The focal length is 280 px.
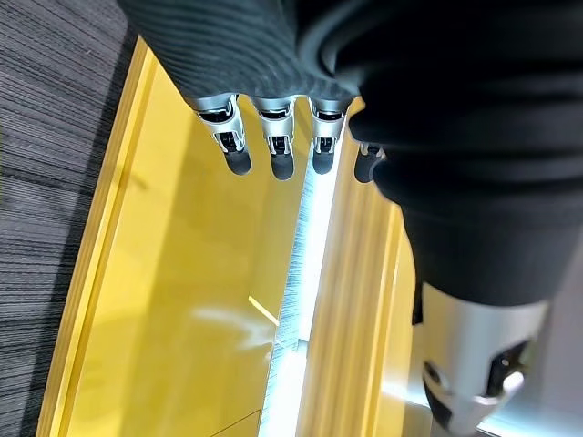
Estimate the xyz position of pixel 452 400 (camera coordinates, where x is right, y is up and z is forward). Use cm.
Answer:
(3.6, -3.9, 6.7)

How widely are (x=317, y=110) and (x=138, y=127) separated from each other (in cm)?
23.5

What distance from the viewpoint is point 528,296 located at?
6.0 cm

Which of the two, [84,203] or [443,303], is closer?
[443,303]

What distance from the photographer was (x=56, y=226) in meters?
0.452

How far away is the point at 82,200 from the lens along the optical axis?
18.85 inches

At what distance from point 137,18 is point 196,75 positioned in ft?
0.066

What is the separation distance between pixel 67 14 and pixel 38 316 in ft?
1.573

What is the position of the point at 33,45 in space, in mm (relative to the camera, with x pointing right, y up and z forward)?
(-394, 282, 417)

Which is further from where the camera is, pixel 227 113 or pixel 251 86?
pixel 227 113

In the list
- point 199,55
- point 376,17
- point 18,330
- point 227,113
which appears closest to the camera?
point 376,17

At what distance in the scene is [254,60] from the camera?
0.077 m

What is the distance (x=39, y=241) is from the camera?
434mm

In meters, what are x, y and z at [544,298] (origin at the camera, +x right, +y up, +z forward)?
(0.053, -0.014, 0.062)

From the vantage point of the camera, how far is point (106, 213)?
10.60 inches

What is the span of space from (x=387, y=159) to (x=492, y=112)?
22 millimetres

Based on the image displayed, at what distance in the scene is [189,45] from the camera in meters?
0.076

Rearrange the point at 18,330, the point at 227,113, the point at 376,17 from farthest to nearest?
the point at 18,330 → the point at 227,113 → the point at 376,17

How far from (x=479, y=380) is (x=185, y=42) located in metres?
0.109

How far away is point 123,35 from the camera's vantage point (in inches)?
20.21

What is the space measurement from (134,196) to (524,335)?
32.2 cm

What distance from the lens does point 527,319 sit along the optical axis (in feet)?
0.205

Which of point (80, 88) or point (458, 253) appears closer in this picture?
point (458, 253)
